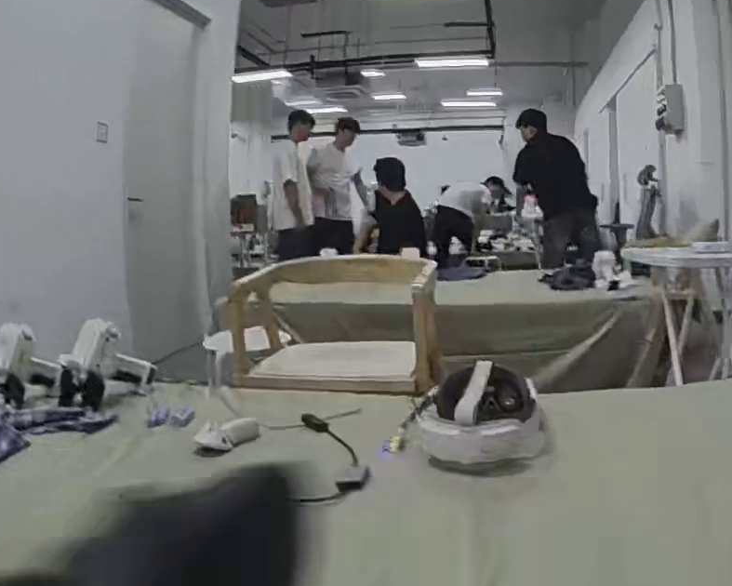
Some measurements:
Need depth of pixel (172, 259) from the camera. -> approximately 358 cm
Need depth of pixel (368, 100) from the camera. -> approximately 760 cm
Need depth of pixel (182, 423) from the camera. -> approximately 102 cm
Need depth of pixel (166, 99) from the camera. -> approximately 337 cm
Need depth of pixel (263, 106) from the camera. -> approximately 770 cm
